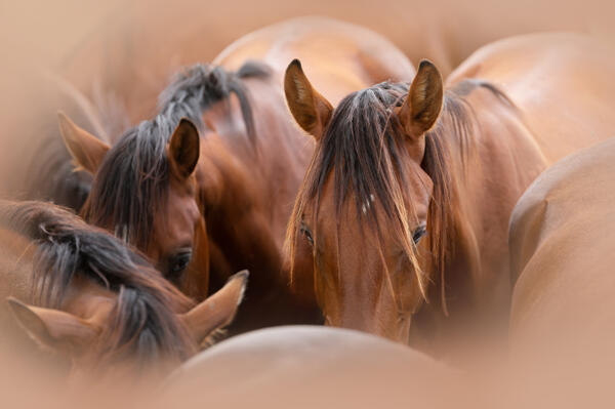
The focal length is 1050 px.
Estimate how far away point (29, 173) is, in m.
2.54
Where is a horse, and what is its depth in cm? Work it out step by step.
Position in the image: (226, 162)
Opposite edges: (152, 257), (342, 24)
Span in pixels = sqrt((342 - 152)^2 + (257 - 24)^2) = 301 px
Actual span ≈ 70.0 cm
Depth = focal length * actual span / span in pixels = 1050 * 70.0 / 301 = 244.2 cm
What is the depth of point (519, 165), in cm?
232.1
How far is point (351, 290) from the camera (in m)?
1.85
